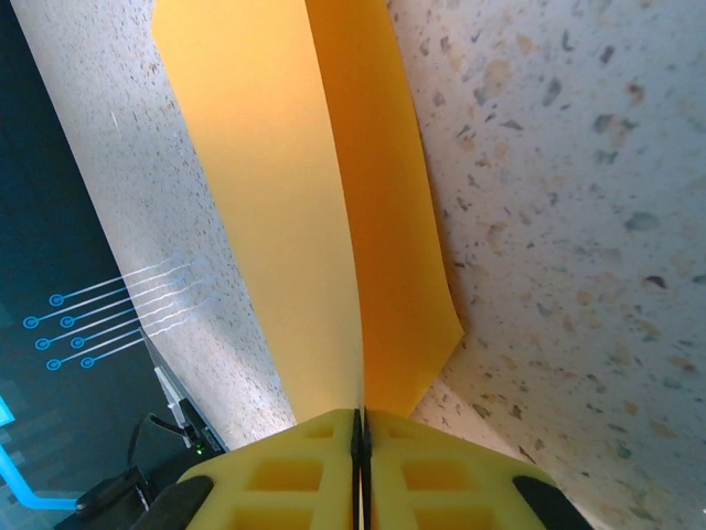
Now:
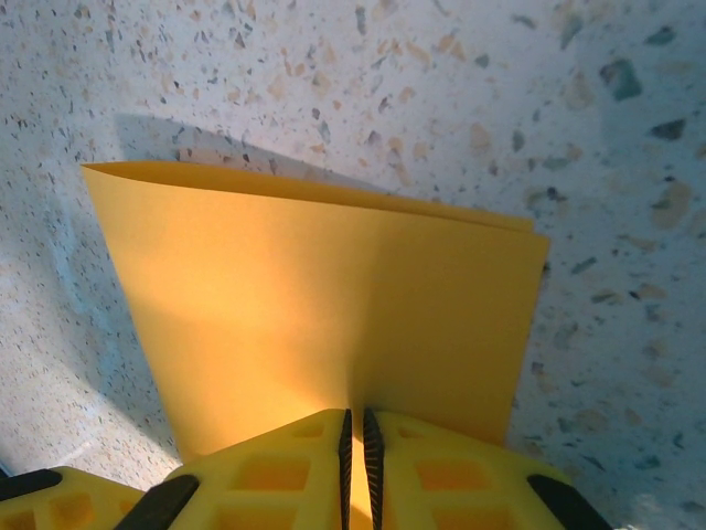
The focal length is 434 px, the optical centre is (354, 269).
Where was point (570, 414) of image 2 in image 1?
[481, 79]
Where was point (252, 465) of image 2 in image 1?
on the gripper
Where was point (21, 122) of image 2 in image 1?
[153, 67]
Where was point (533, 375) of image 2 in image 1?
[444, 55]
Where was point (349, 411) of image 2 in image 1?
on the gripper
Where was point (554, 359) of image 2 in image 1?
[452, 23]
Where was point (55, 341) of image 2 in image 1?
[198, 260]
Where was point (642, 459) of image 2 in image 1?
[547, 91]
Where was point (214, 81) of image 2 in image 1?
out of view
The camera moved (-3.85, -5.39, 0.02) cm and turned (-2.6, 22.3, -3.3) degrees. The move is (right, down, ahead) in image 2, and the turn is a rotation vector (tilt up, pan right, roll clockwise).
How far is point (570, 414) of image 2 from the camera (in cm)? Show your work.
Same point in image 1: (481, 79)
Lens distortion: small
Corrected for the turn = (481, 79) rotated by (2.6, -22.3, 3.3) degrees = (320, 66)
Disparity in y = 66 − 414 = -348 px
Pixels from centre = 66 − 269 = -203 px
Depth = (focal length × move down − pixels from centre × move ahead) ÷ disparity = (434 × (-5.39) − (-203) × 0.02) ÷ (-348) = (-2339.26 − (-4.06)) ÷ (-348) = -2335.2 ÷ (-348) = 6.7 cm
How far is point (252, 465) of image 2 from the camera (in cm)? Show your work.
Same point in image 1: it moves with the camera, so can't triangulate
Depth ≈ 7.0 cm
